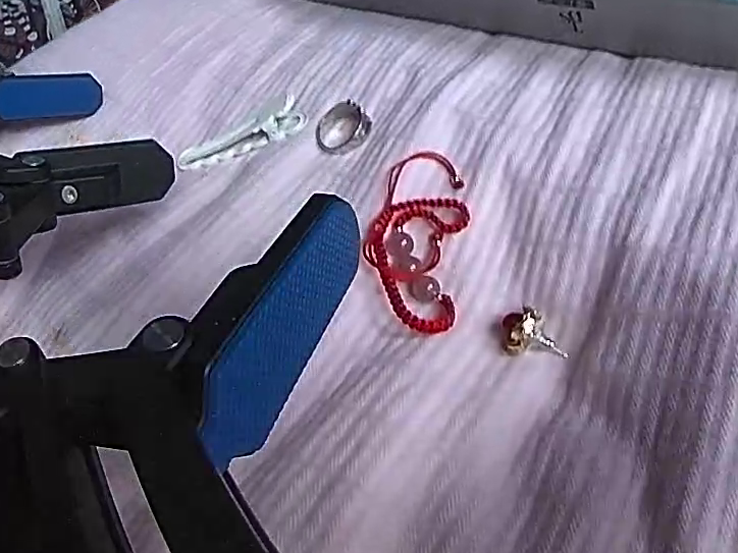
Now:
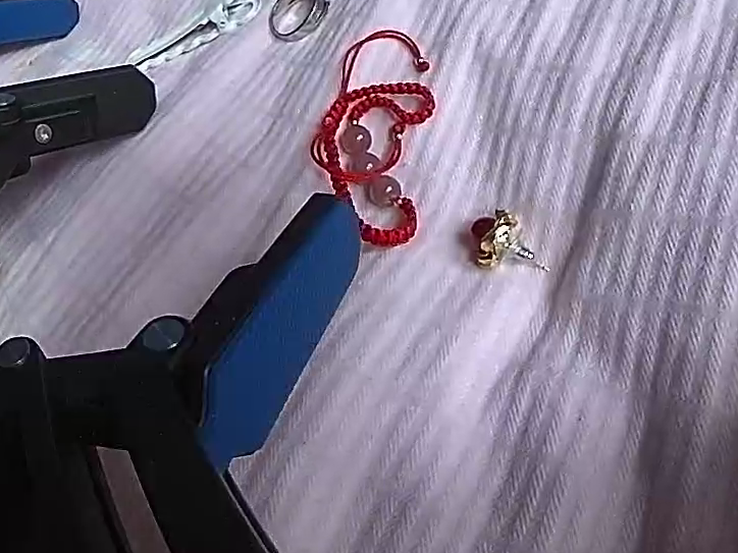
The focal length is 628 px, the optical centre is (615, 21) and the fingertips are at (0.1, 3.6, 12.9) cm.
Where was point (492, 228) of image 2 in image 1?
[520, 321]
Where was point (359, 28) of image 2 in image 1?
[401, 148]
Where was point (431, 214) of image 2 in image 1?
[467, 308]
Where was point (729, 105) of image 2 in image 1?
[719, 220]
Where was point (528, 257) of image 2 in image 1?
[549, 345]
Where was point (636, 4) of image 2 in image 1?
[643, 135]
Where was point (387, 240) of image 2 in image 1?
[430, 329]
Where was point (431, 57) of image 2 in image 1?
[465, 176]
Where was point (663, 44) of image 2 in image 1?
[665, 170]
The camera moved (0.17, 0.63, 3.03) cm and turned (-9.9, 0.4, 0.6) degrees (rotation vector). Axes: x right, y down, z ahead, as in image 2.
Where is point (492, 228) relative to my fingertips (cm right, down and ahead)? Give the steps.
Match in image 1: (520, 321)
Lens distortion: large, but it has little effect on this depth
Without the rotation = (520, 321) rotated by (9.9, -0.4, -0.6) degrees = (524, 198)
Parallax in x = 524 - 492 = 32 px
Pixels from centre = 524 - 615 = -91 px
Depth = (focal length × move right - pixels from centre × move ahead) / parallax = (628 × 0.17 - (-91) × 3.03) / 32 = (106.76 - (-275.73)) / 32 = 382.49 / 32 = 12.0 cm
Right of the camera ≈ -2.5 cm
Down from the camera ≈ 4.2 cm
Offset = (right, down, depth) - fingertips = (-2.5, 4.2, 12.0) - (0.1, 3.6, 12.9) = (-2.6, 0.6, -0.9) cm
Between the fingers? maybe
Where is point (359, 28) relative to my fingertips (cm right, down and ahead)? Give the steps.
Match in image 1: (401, 148)
Lens distortion: large, but it has little effect on this depth
Without the rotation = (401, 148) rotated by (9.9, -0.4, -0.6) degrees = (401, 40)
Parallax in x = 401 - 359 = 42 px
Pixels from centre = 401 - 615 = -214 px
Depth = (focal length × move right - pixels from centre × move ahead) / parallax = (628 × 0.17 - (-214) × 3.03) / 42 = (106.76 - (-648.42)) / 42 = 755.18 / 42 = 18.0 cm
Right of the camera ≈ -7.8 cm
Down from the camera ≈ 0.2 cm
Offset = (right, down, depth) - fingertips = (-7.8, 0.2, 18.0) - (0.1, 3.6, 12.9) = (-7.9, -3.4, 5.1) cm
Between the fingers? no
